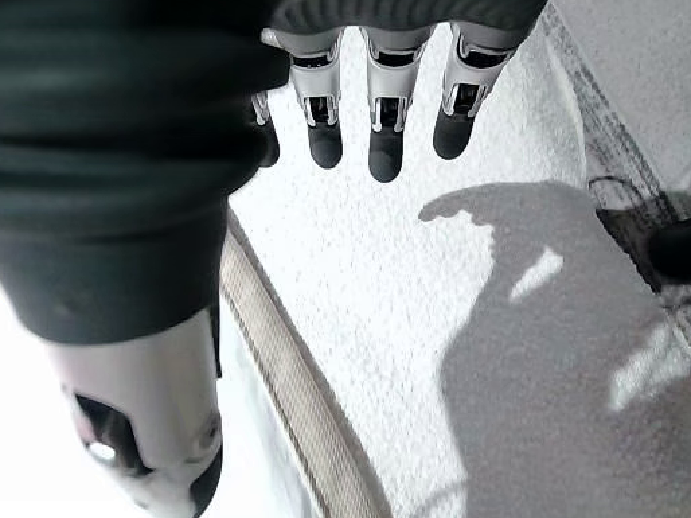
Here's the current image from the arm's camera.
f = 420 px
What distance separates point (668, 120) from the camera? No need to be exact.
Depth: 55 cm.
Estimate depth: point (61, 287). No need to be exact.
The camera is 6 cm from point (61, 287).
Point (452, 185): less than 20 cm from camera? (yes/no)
No
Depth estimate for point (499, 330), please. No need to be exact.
32 cm or so.
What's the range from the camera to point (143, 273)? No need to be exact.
Somewhere near 6 cm.
